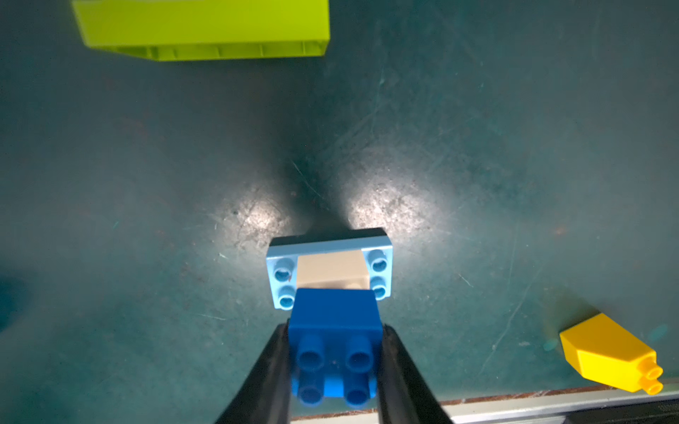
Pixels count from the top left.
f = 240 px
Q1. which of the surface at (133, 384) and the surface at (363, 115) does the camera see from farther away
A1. the surface at (133, 384)

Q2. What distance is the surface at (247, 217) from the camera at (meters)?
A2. 0.112 m

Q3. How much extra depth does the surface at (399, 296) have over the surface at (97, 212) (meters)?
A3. 0.033 m

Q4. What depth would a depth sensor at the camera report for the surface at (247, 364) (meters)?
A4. 0.150 m

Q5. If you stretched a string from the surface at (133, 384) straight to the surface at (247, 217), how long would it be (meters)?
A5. 0.137 m

